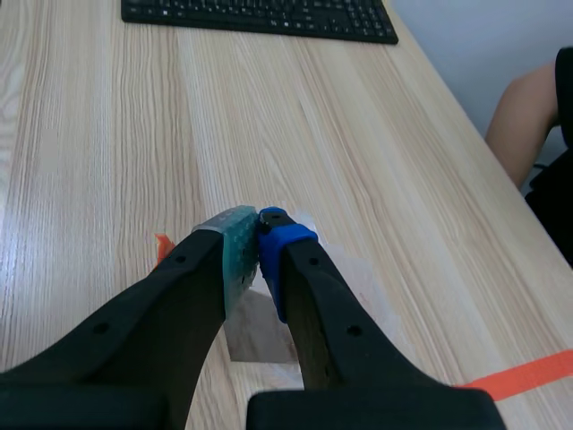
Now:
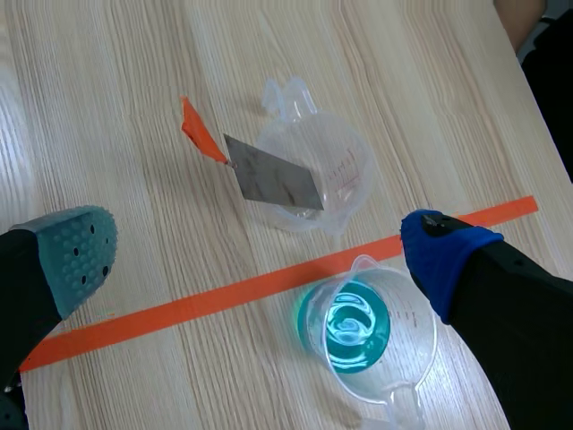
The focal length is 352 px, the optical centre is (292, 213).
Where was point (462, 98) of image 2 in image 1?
[475, 236]
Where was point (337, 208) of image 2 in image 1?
hidden
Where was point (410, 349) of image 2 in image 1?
out of view
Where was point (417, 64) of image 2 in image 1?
[425, 201]
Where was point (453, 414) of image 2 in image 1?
out of view
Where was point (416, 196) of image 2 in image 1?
[441, 350]
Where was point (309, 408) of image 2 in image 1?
out of view
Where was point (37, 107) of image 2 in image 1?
[18, 232]
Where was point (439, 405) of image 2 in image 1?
out of view
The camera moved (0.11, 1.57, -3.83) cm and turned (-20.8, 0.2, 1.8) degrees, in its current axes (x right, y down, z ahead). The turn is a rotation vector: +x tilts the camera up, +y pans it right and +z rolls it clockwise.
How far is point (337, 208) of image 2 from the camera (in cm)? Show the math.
Match in image 1: hidden, so can't triangulate
Depth by eye ≈ 34.1 cm
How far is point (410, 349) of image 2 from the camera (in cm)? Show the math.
Match in image 1: out of view, so can't triangulate
Depth by eye ≈ 29.3 cm
